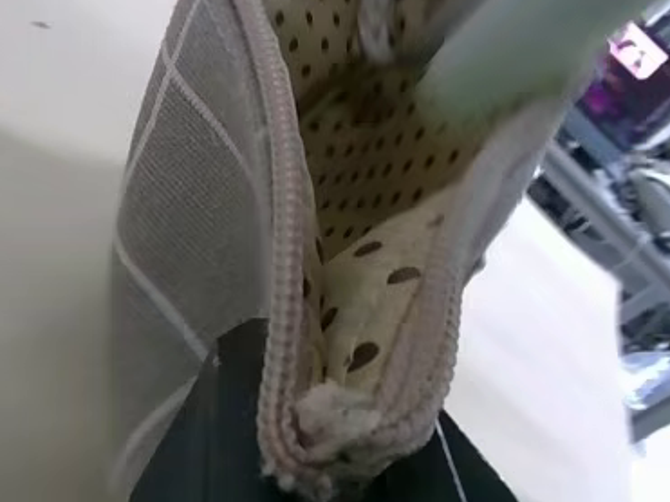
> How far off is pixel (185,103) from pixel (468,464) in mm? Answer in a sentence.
That's roughly 69 mm.
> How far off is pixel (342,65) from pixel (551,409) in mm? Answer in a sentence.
That's roughly 295 mm.
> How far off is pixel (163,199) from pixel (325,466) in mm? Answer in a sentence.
That's roughly 65 mm.
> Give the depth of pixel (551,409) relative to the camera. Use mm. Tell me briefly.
About 400 mm from the camera.
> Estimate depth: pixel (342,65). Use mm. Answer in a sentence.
Pixel (342,65) sits about 161 mm away.
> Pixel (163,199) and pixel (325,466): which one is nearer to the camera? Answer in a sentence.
Pixel (325,466) is closer to the camera.
